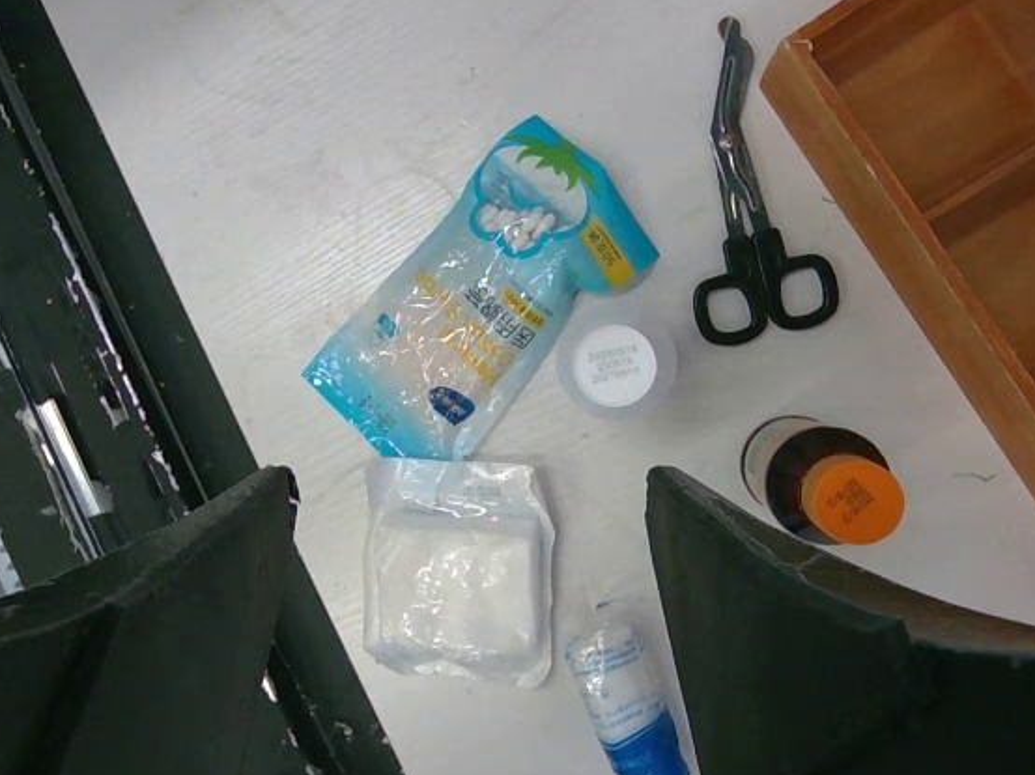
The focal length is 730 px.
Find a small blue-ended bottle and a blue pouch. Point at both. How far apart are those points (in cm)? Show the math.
Small blue-ended bottle: at (609, 662), depth ~ 32.2 cm
Blue pouch: at (426, 366), depth ~ 35.8 cm
Gap in the image plane ~ 15.6 cm
Depth gap = 35.8 - 32.2 = 3.6 cm
Straight-line distance = sqrt(gap in the image plane**2 + depth gap**2) = sqrt(15.6**2 + 3.6**2) = 16.0 cm
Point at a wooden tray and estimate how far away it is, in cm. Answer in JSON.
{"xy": [923, 96], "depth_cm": 31.4}
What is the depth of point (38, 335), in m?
0.40
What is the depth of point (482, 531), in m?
0.34
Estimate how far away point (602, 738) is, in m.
0.33
